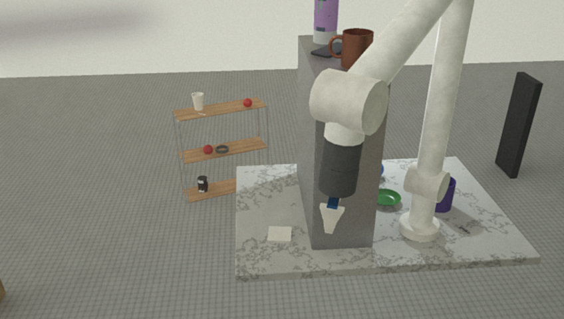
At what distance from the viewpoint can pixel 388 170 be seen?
6.040 feet

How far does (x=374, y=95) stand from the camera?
78.3 cm

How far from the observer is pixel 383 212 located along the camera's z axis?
5.223 feet

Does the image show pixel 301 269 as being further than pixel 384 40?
Yes

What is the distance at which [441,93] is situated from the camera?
1247 millimetres

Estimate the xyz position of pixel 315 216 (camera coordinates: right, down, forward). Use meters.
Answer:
(0.098, 0.168, 1.364)

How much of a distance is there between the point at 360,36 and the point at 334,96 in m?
0.483

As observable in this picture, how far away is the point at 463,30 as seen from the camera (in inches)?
45.99

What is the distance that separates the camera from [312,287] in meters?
2.597

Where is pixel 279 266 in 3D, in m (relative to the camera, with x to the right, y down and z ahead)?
(-0.007, 0.312, 1.361)

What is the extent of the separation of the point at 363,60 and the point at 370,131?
5.30 inches

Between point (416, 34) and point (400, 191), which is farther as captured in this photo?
point (400, 191)

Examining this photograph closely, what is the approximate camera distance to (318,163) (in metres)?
1.278

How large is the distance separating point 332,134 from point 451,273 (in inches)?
85.43

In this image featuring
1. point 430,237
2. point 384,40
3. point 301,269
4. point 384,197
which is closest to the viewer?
point 384,40

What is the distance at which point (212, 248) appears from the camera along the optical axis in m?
2.888

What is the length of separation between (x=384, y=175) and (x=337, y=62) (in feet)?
2.119

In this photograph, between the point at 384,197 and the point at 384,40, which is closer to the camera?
the point at 384,40

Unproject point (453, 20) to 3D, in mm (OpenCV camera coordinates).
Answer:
(423, -344, 1157)

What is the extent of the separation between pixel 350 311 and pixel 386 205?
1.060 metres

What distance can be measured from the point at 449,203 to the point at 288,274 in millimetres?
623

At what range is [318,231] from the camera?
1.391 m

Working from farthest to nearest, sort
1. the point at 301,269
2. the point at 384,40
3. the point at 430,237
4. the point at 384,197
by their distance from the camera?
1. the point at 384,197
2. the point at 430,237
3. the point at 301,269
4. the point at 384,40
